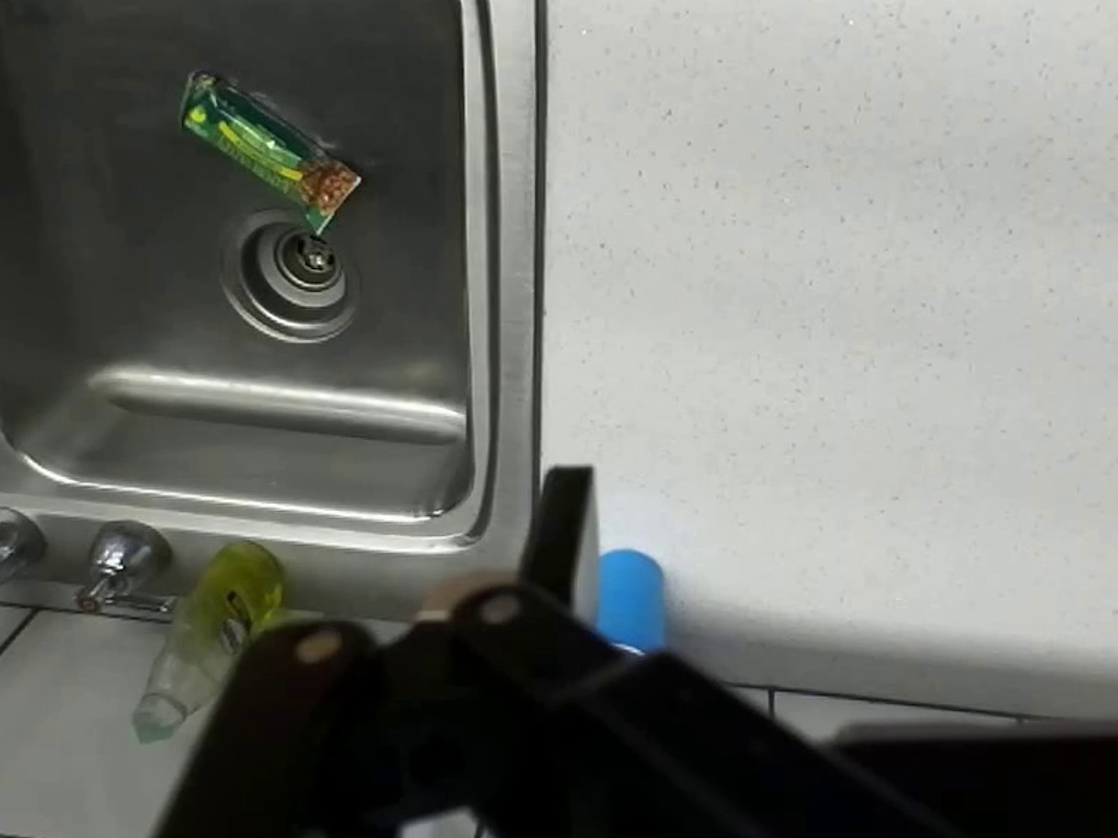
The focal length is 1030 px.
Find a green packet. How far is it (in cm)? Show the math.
Pixel: (253, 146)
Endpoints: (186, 85), (339, 205)
Span in pixels = √((339 − 186)² + (205 − 85)²) = 194 px
True span ≈ 13.6 cm
Distance = focal length × true span / span in pixels = 1030 × 13.6 / 194 = 72.2 cm
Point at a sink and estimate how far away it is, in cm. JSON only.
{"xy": [514, 240], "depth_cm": 65.7}
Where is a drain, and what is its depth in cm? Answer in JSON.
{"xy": [288, 288], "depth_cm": 85.6}
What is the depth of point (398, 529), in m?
0.782
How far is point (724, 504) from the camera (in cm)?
75.2
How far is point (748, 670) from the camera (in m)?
0.832
